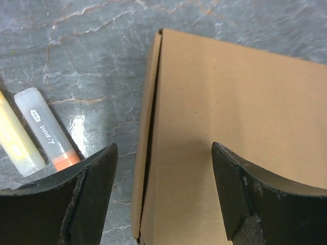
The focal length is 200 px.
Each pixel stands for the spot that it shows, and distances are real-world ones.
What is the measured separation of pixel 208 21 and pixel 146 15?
0.08 meters

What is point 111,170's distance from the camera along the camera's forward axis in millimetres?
133

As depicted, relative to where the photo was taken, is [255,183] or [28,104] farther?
[28,104]

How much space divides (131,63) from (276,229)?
0.21 meters

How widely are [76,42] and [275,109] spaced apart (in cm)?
21.3

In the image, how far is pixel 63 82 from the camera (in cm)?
21.2

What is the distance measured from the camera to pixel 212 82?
170mm

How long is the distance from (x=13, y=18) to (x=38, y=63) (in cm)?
4.9

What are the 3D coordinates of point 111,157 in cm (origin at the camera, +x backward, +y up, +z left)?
(-13.3, -2.3, 3.7)

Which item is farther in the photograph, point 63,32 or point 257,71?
point 63,32

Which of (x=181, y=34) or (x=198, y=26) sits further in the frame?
(x=198, y=26)

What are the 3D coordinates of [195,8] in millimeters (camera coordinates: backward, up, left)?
(-244, 141, -36)

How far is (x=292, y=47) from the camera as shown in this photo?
279mm

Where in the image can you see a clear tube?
(49, 130)

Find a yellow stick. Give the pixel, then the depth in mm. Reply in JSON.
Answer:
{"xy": [15, 140], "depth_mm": 190}

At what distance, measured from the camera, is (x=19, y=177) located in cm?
20.3

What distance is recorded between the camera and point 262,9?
0.27m

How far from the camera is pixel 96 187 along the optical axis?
0.10 metres

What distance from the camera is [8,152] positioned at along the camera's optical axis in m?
0.19
